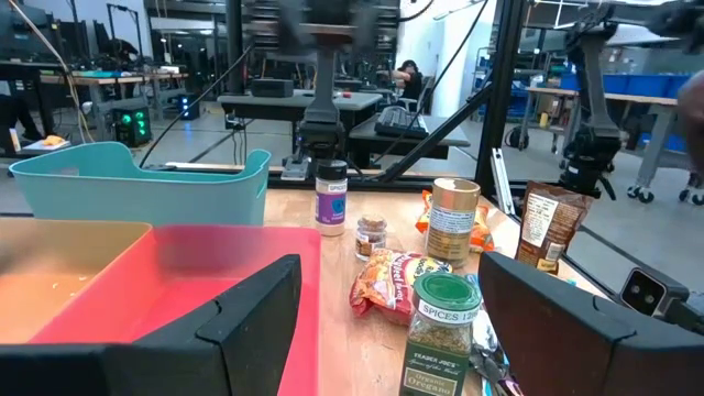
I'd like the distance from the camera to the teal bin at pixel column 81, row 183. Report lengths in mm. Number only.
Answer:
370
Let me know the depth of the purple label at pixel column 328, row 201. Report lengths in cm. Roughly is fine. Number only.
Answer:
53
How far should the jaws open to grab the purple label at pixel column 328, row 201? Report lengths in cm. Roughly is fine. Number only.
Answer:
4
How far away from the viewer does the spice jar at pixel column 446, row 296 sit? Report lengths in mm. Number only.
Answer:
221
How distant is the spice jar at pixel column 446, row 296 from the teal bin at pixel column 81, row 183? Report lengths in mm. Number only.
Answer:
383
